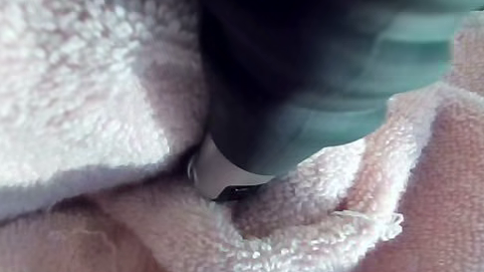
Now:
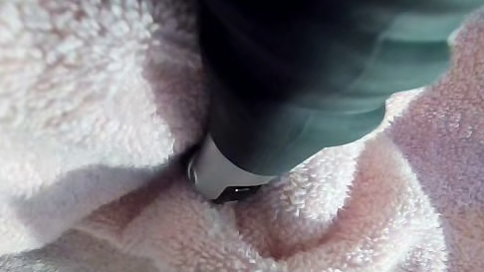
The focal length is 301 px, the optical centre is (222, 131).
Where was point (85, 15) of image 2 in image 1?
moved
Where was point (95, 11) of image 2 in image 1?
moved
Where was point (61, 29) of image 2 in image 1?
moved
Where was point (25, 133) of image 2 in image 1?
moved
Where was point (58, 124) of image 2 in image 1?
moved
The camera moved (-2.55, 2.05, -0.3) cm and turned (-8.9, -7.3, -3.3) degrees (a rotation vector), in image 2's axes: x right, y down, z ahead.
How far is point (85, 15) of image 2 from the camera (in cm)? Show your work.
In image 1: it moved, so can't triangulate
Estimated depth ~ 6.5 cm
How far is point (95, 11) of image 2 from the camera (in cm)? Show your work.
In image 1: it moved, so can't triangulate
Estimated depth ~ 6.5 cm
